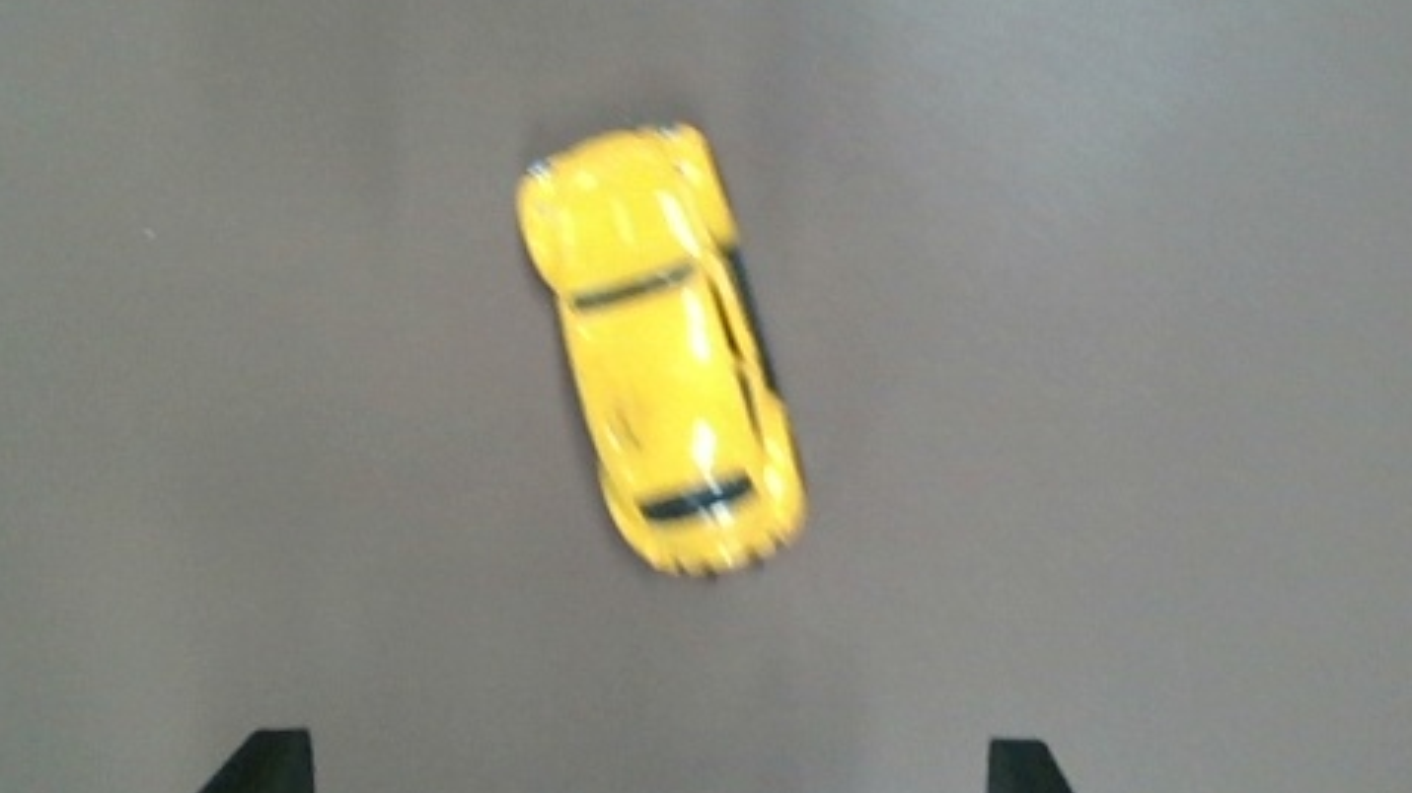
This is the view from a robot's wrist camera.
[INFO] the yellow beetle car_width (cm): 4.2
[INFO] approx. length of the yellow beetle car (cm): 10.2
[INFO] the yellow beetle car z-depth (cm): 25.0
